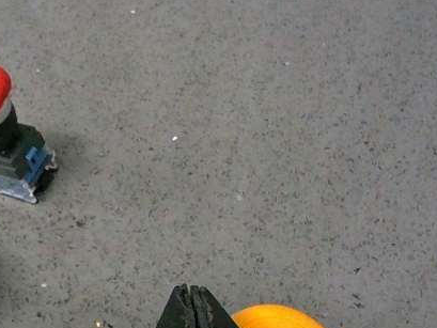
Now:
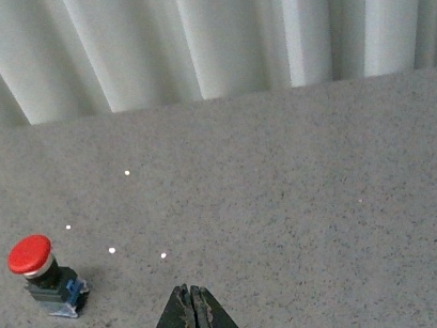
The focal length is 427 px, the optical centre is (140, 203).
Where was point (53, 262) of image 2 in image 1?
[11, 115]
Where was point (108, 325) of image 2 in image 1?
[80, 223]
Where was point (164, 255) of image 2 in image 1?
[175, 138]
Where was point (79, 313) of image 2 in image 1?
[39, 198]
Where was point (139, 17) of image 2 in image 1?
out of view
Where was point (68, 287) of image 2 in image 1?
[29, 158]
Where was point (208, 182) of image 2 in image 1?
[251, 47]
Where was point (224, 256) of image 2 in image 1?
[265, 158]
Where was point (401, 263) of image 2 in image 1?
out of view
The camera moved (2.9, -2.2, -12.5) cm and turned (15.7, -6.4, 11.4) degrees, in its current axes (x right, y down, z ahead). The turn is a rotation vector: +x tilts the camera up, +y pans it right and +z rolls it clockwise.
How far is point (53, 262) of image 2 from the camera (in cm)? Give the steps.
Same point in image 1: (11, 115)
Lens distortion: small
Corrected for the turn = (11, 115) rotated by (-15.7, 6.4, -11.4) degrees = (60, 255)
Disparity in x = 60 - 53 = 7 px, too small to triangulate
Depth by eye ≈ 34.8 cm
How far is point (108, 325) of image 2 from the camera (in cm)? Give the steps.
Same point in image 1: (80, 223)
Lens distortion: small
Corrected for the turn = (80, 223) rotated by (-15.7, 6.4, -11.4) degrees = (144, 351)
Disparity in x = 144 - 108 = 36 px
Pixels from centre = 144 - 140 = 4 px
Depth = (focal length × move right - pixels from centre × move ahead) / disparity = (427 × 2.9 - 4 × (-12.5)) / 36 = (1238.3 - (-50)) / 36 = 1288.3 / 36 = 35.8 cm
